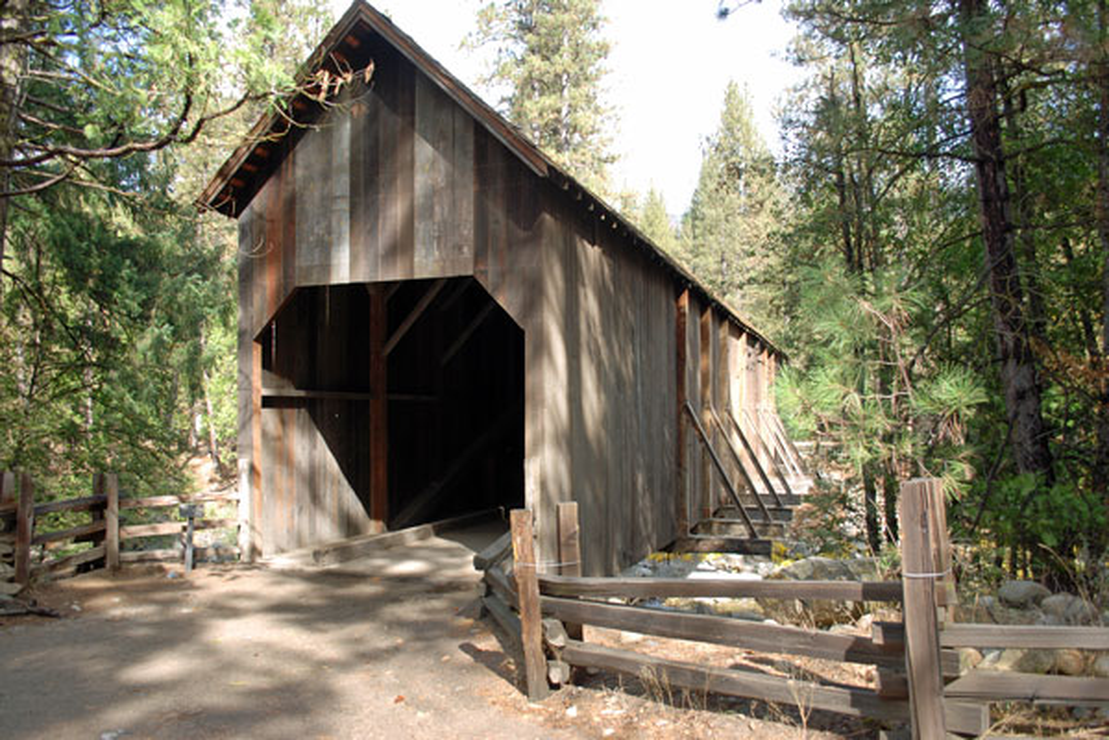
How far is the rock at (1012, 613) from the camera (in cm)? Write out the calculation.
Edge pixels: (987, 608), (1043, 617)
Actual span ≈ 37.1 cm
Span in pixels = √((1043 − 987)² + (617 − 608)²) = 57 px
Focal length ≈ 770 px
Distance from the camera = focal length × actual span / span in pixels = 770 × 37.1 / 57 = 501.2 cm
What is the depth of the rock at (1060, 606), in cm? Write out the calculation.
Edge pixels: (1040, 605), (1074, 605)
Actual span ≈ 22.4 cm
Span in pixels = 1074 − 1040 = 34 px
Distance from the camera = focal length × actual span / span in pixels = 770 × 22.4 / 34 = 507.3 cm
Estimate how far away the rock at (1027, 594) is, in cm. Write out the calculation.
Edge pixels: (997, 592), (1050, 594)
Actual span ≈ 37.8 cm
Span in pixels = √((1050 − 997)² + (594 − 592)²) = 53 px
Distance from the camera = focal length × actual span / span in pixels = 770 × 37.8 / 53 = 549.2 cm
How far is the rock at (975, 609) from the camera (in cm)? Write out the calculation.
Edge pixels: (953, 610), (996, 610)
Actual span ≈ 28.5 cm
Span in pixels = 996 − 953 = 43 px
Distance from the camera = focal length × actual span / span in pixels = 770 × 28.5 / 43 = 510.3 cm
